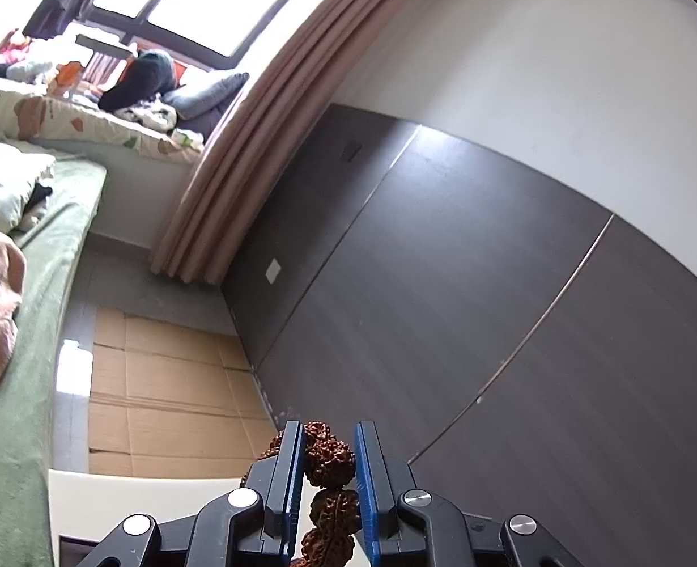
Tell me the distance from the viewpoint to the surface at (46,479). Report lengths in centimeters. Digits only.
24.2
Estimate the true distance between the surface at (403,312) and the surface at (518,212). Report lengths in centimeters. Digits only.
42.2
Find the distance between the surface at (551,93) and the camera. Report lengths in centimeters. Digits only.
81.7
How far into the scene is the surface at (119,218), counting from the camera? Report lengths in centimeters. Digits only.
142.3
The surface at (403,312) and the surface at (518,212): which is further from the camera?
surface at (403,312)
